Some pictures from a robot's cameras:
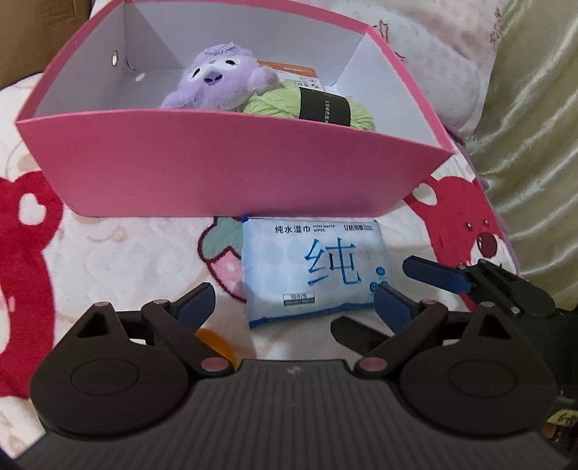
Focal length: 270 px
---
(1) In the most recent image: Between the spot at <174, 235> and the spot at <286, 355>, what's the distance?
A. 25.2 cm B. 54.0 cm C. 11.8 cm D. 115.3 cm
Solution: C
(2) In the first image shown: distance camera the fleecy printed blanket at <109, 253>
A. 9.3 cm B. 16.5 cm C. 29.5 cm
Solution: B
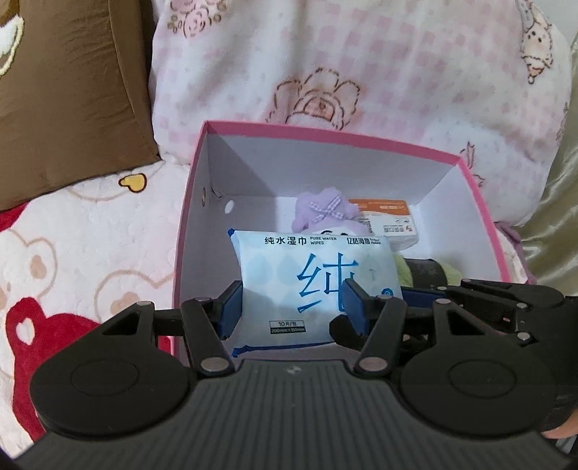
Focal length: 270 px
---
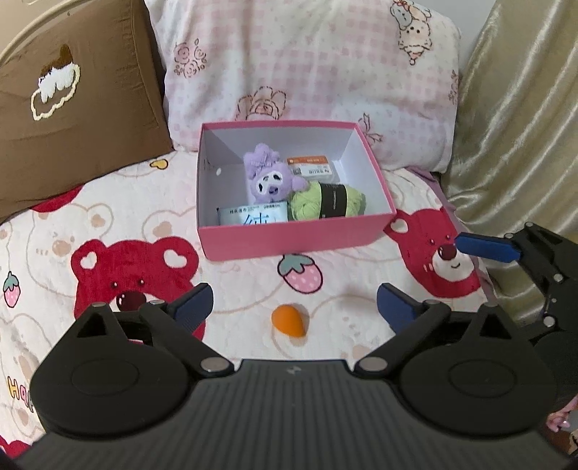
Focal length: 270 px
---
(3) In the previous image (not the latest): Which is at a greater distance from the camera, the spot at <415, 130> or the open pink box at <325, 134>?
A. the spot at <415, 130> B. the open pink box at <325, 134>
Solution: A
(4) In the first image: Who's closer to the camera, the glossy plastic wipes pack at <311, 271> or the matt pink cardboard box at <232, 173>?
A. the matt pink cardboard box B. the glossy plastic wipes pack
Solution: A
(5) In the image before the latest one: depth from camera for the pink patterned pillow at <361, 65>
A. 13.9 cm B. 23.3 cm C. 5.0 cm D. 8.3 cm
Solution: B
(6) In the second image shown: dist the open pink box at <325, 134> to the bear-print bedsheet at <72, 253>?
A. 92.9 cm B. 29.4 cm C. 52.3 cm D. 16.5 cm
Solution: B
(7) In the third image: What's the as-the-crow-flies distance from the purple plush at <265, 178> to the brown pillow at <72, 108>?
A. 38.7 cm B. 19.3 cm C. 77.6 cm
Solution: A
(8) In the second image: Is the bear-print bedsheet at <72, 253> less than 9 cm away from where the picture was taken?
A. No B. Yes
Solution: A
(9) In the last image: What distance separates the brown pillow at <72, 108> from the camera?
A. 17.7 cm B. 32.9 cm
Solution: B
